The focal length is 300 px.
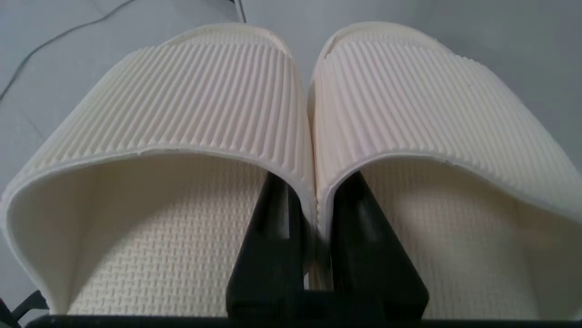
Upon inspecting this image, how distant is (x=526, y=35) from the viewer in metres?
0.349

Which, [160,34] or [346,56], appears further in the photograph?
[160,34]

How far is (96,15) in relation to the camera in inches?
40.26

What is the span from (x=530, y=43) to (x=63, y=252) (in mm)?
472

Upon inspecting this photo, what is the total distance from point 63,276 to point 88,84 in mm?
972

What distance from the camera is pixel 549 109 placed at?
0.309m

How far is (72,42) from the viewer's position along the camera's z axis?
38.59 inches

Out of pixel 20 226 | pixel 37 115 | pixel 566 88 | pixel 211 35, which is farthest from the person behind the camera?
pixel 37 115

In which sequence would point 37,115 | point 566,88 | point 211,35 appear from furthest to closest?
1. point 37,115
2. point 566,88
3. point 211,35

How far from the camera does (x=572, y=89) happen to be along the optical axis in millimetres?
315

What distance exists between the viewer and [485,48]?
0.350 metres

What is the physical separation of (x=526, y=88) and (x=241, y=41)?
12.91 inches

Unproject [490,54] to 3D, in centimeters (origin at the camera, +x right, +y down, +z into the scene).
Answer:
(23.9, -12.8, 34.6)

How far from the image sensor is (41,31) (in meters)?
1.019

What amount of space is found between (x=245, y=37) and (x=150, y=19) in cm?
99.6

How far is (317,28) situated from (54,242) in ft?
1.074

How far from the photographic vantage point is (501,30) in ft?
1.163

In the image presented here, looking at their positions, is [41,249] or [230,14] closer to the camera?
[41,249]

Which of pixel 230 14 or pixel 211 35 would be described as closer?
pixel 211 35

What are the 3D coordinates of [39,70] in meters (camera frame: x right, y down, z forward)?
(-0.788, -0.295, 0.941)

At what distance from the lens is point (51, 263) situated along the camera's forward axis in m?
0.112

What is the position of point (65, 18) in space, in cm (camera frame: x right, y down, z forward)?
(-77.3, -50.5, 103.3)

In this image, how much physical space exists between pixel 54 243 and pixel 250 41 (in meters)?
0.134
